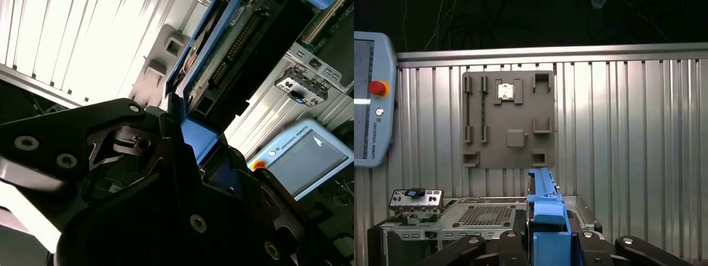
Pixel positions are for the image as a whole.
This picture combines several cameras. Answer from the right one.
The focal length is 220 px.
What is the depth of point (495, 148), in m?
0.490
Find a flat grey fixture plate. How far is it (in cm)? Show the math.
Position in the image: (509, 120)
Edge pixels: (507, 71), (509, 168)
Apparent size = √((509 - 507)² + (168 - 71)²) = 97 px
Physical size ≈ 21.6 cm
Depth = focal length · physical size / apparent size = 220 · 21.6 / 97 = 49.0 cm
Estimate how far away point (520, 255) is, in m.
0.090
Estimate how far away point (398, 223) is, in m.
0.354
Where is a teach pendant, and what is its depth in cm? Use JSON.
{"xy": [370, 100], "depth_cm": 46.9}
